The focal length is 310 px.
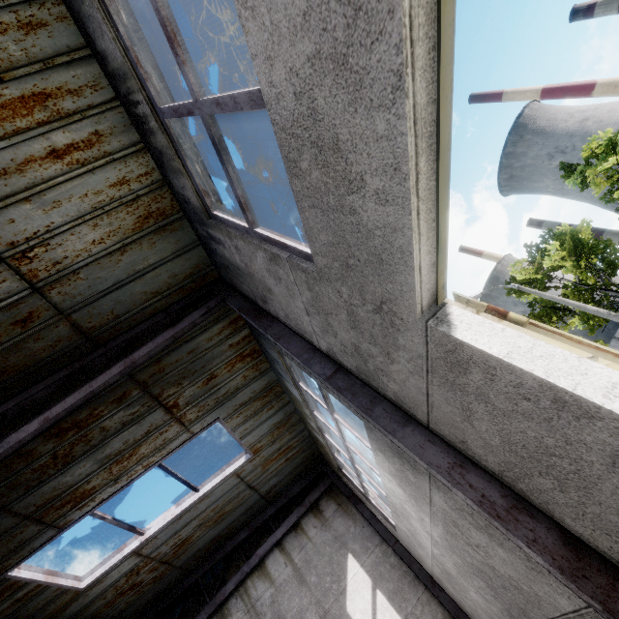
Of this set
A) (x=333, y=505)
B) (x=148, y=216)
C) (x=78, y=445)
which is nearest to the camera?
(x=148, y=216)

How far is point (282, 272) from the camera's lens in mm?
2945

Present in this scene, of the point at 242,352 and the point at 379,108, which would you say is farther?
the point at 242,352

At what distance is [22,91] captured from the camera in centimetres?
320

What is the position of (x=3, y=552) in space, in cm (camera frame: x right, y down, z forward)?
(-534, 425, 540)

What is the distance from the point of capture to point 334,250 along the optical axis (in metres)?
2.03

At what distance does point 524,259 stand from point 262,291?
24.8m

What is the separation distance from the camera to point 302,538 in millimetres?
9023

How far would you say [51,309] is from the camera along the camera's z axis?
4191mm

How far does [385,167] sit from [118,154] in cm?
393

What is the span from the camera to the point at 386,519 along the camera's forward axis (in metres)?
7.81

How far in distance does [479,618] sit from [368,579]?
9.09ft

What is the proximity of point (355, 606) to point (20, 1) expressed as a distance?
1200cm

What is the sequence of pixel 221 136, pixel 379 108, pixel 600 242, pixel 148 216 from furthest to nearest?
pixel 600 242
pixel 148 216
pixel 221 136
pixel 379 108

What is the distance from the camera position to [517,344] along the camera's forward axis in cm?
150

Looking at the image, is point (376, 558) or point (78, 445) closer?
point (78, 445)

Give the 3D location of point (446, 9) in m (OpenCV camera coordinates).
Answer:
(0.44, -0.97, 1.00)

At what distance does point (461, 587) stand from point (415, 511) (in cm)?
236

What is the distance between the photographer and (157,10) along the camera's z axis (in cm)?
202

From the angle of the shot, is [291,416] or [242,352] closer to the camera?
[242,352]

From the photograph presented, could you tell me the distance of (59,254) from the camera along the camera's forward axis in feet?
13.0

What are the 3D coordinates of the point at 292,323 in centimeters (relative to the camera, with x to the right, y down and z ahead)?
(-20, 17, 371)

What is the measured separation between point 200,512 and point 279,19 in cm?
963
